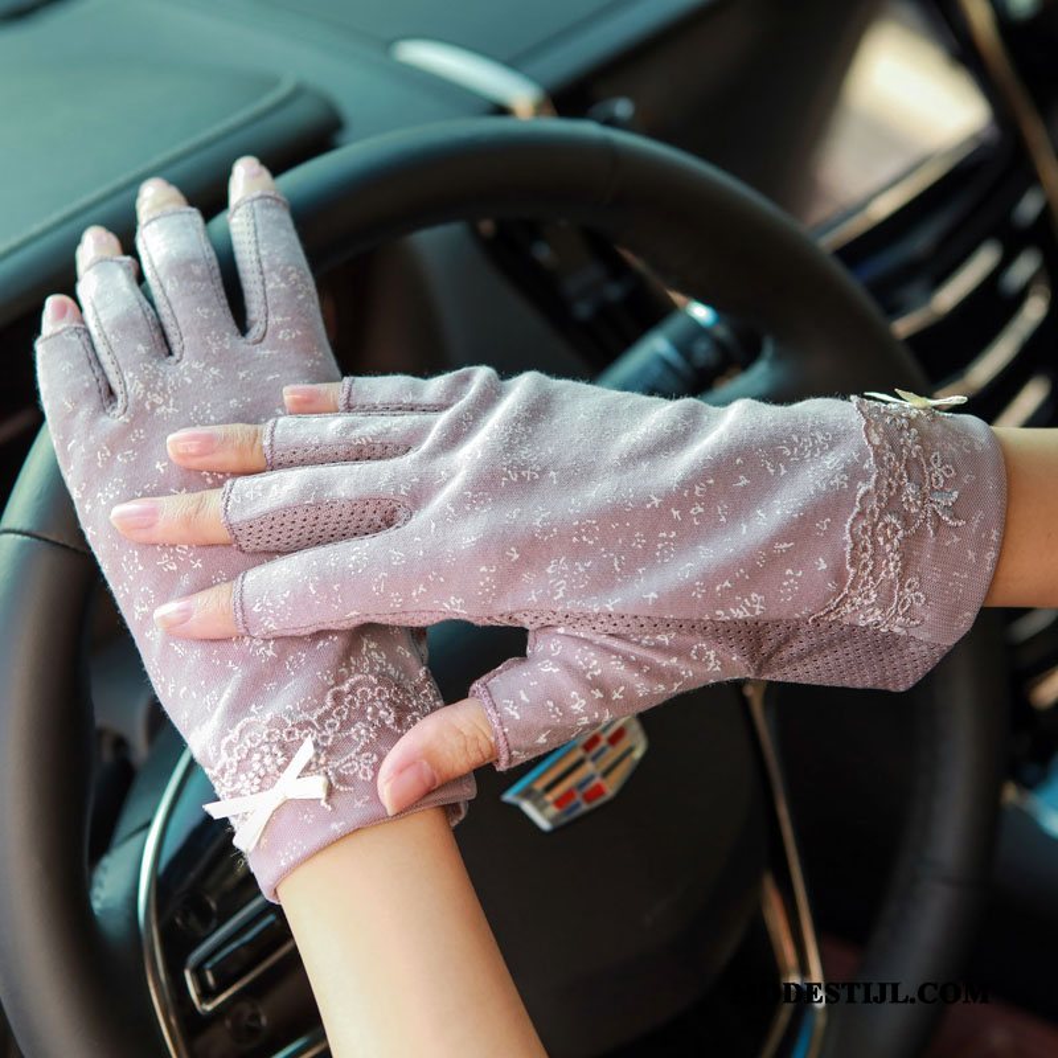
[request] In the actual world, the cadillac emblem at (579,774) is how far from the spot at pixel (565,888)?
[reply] 3.9 cm
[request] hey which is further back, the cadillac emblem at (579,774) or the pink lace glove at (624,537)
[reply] the cadillac emblem
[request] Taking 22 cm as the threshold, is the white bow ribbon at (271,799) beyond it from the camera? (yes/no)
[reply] yes
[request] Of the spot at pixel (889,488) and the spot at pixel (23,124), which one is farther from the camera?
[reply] the spot at pixel (23,124)
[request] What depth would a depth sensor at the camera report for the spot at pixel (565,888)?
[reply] 65.0 cm
